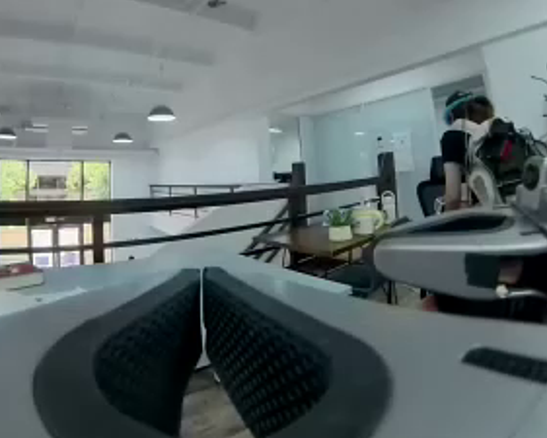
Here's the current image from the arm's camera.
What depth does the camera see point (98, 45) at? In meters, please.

Roughly 3.803 meters.

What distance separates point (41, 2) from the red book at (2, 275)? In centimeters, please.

Roughly 436.1 centimeters.

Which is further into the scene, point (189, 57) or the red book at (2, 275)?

Point (189, 57).

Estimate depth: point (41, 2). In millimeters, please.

Roughly 2531 millimeters.

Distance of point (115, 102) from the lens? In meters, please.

Roughly 5.777 meters.

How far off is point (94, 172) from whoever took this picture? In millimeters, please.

Roughly 5670 millimeters.

